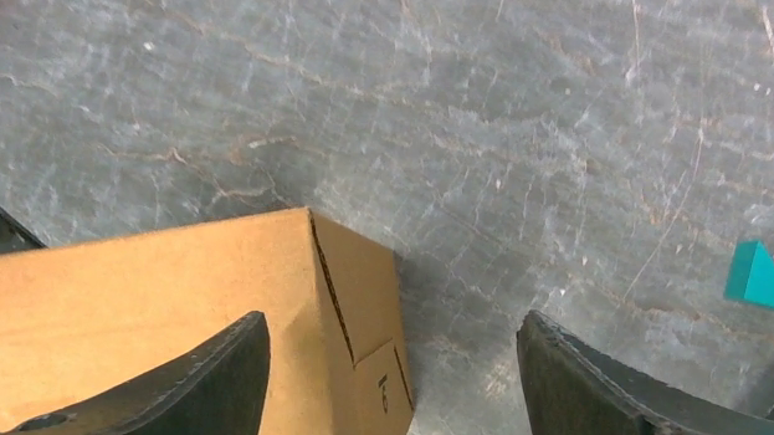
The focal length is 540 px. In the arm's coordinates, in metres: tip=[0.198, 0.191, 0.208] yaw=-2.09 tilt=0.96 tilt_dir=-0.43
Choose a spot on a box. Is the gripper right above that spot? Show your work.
Box: pixel (16, 332)
Spot straight below the gripper: (435, 307)
Error right in the image ≈ -0.127 m
Error up in the image ≈ -0.006 m
Image right, in the arm's axes = (cos(yaw), sin(yaw)) = (cos(-2.09), sin(-2.09)) = (-0.496, -0.868)
Image up, in the arm's axes = (-sin(yaw), cos(yaw)) = (0.868, -0.496)
Move = error right × image right + error up × image up = -0.127 × (-0.496, -0.868) + (-0.006) × (0.868, -0.496) = (0.058, 0.113) m
Target = tip + move = (0.198, 0.191) + (0.058, 0.113) = (0.256, 0.304) m
Length of the move = √(0.058² + 0.113²) = 0.127 m
Lined up (within 0.02 m)? 0.127 ≥ 0.02, so no
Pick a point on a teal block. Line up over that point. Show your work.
Teal block: pixel (755, 286)
Spot straight below the gripper: (435, 307)
Error right in the image ≈ 0.183 m
Error up in the image ≈ 0.014 m
Image right, in the arm's axes = (cos(yaw), sin(yaw)) = (cos(-2.09), sin(-2.09)) = (-0.496, -0.868)
Image up, in the arm's axes = (-sin(yaw), cos(yaw)) = (0.868, -0.496)
Move = error right × image right + error up × image up = 0.183 × (-0.496, -0.868) + 0.014 × (0.868, -0.496) = (-0.079, -0.166) m
Target = tip + move = (0.198, 0.191) + (-0.079, -0.166) = (0.119, 0.025) m
Length of the move = √((-0.079)² + (-0.166)²) = 0.184 m
Already lined up (within 0.02 m)? 0.184 ≥ 0.02, so no
